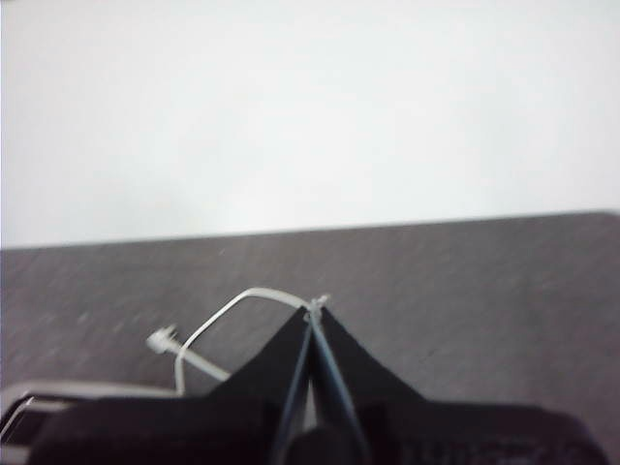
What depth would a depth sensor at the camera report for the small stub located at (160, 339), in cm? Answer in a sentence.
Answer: From the viewpoint of this photo, the small stub located at (160, 339) is 70.3cm away.
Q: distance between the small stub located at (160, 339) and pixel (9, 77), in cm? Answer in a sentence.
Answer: The actual distance between the small stub located at (160, 339) and pixel (9, 77) is close to 50.5cm.
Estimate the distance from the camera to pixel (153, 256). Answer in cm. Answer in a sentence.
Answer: Seen from the camera, pixel (153, 256) lies at a depth of 89.3cm.
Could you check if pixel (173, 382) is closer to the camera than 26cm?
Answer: No.
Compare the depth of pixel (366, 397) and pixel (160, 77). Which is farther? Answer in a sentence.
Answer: Of the two, pixel (366, 397) and pixel (160, 77), the farther is pixel (160, 77).
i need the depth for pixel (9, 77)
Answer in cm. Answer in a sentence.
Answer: The scene depth at pixel (9, 77) is 72.8cm.
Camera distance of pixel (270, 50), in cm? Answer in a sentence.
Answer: The distance from the camera to pixel (270, 50) is 65.2cm.
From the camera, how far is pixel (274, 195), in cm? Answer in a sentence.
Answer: Pixel (274, 195) is at a depth of 82.8cm.
